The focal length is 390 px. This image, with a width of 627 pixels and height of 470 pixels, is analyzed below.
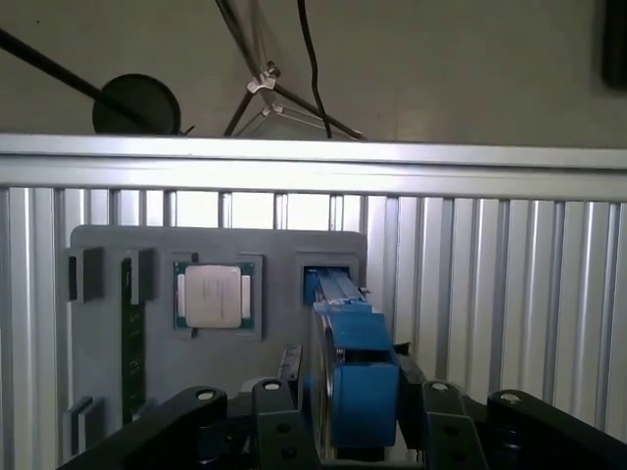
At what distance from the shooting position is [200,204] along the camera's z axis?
272mm

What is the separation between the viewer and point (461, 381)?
0.914ft

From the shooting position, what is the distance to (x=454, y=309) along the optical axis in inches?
10.94

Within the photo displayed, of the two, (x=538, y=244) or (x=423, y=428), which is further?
(x=538, y=244)

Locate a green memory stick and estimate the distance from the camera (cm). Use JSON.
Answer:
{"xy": [127, 344], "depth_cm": 25.1}

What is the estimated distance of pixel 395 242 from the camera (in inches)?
10.88

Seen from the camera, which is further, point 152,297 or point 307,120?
point 307,120

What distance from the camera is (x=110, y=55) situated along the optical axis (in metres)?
1.048

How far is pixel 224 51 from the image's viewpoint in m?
1.050

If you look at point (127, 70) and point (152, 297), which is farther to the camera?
point (127, 70)

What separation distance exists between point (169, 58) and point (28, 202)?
3.050 ft

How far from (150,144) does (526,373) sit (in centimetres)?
31.6

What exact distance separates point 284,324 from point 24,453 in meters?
0.209

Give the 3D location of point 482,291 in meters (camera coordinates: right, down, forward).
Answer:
(0.122, 0.037, 0.278)

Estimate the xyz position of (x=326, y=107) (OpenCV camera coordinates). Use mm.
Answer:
(38, -364, 1059)

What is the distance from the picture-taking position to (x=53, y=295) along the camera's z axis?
0.893 ft

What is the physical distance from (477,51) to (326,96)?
0.440 meters

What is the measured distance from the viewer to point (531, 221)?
279 millimetres
